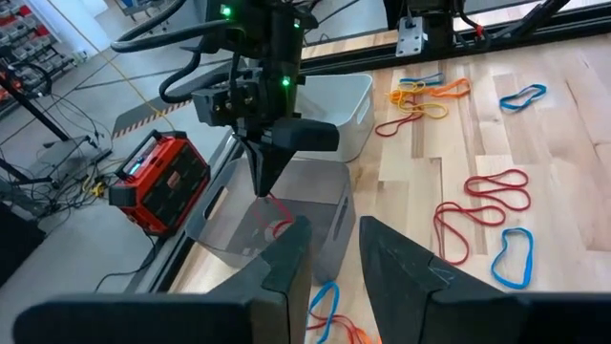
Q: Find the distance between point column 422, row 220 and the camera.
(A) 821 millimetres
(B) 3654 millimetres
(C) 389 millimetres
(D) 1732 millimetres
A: C
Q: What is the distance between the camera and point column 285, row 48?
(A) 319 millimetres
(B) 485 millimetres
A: A
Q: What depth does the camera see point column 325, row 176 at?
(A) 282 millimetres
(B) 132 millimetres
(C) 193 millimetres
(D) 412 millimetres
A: D
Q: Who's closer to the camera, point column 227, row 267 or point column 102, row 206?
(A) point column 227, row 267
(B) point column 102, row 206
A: A
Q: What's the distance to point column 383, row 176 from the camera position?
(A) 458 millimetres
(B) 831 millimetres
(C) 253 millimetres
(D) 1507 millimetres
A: A
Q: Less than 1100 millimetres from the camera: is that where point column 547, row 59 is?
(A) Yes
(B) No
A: A
